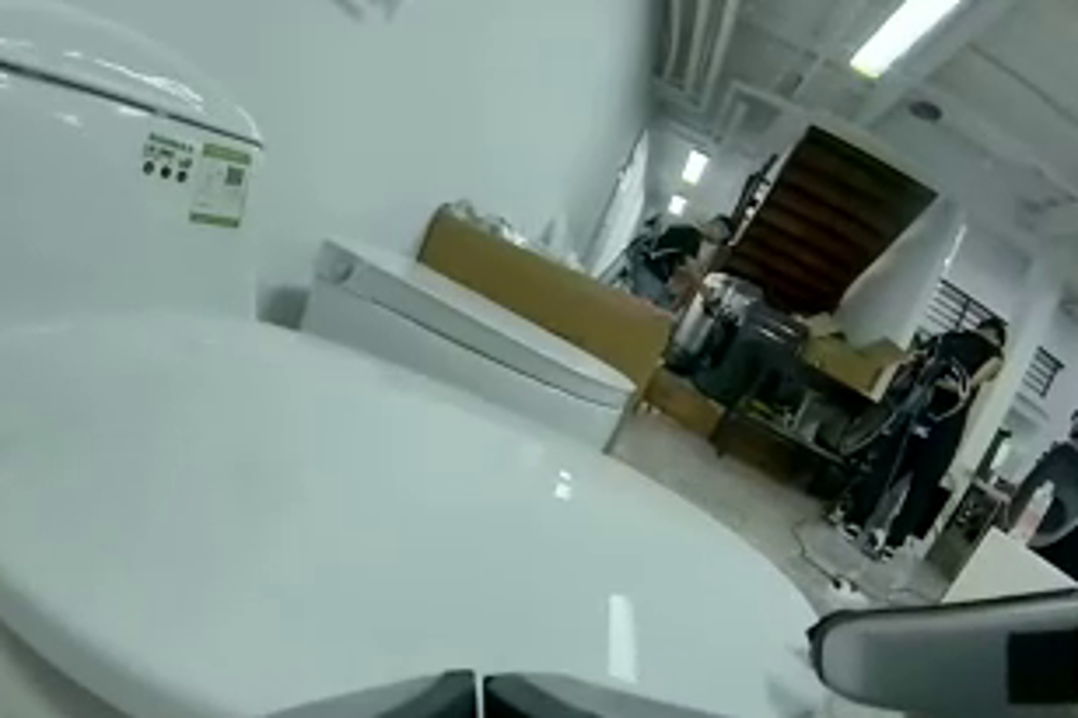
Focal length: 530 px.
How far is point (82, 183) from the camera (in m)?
0.32
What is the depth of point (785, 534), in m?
2.37
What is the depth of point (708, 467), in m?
3.04
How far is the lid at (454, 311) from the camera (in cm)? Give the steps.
True size ≈ 63.4 cm
Endpoints: (324, 250), (628, 392)
Apparent size = √((628 - 324)² + (392 - 250)²) = 336 px
Depth = focal length × true size / apparent size = 530 × 63.4 / 336 = 100.0 cm
